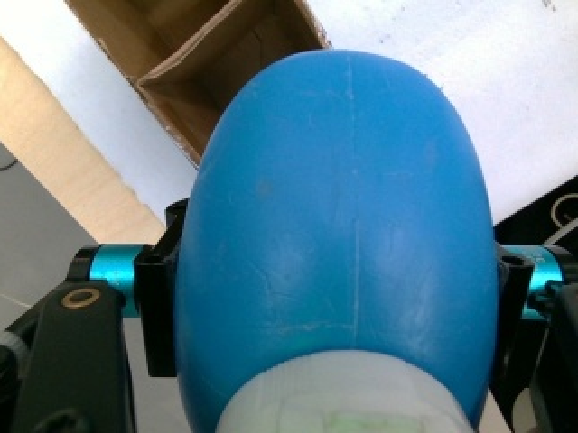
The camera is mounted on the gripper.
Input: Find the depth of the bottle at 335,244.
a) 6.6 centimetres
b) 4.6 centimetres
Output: a) 6.6 centimetres
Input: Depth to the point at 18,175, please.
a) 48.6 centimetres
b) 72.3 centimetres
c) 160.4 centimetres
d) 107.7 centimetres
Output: d) 107.7 centimetres
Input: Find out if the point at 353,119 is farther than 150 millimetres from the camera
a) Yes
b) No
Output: b) No
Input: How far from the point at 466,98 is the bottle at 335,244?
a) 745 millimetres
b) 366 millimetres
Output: b) 366 millimetres
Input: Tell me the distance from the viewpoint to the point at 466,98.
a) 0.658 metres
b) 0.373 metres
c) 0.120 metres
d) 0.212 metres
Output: b) 0.373 metres
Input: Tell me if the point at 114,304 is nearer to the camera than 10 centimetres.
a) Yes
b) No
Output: a) Yes
